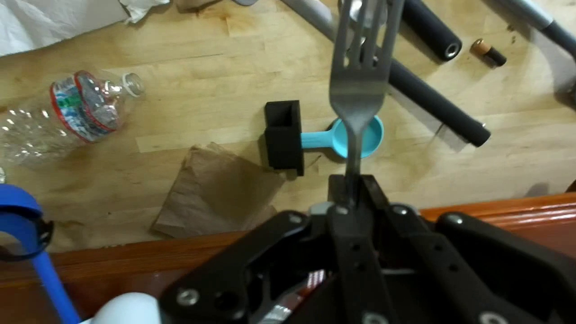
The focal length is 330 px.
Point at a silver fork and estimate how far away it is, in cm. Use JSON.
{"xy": [358, 78], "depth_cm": 15.2}
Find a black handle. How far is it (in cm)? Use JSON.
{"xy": [425, 23], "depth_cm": 39.2}
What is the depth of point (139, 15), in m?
0.367
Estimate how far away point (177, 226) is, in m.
0.523
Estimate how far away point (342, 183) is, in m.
0.157
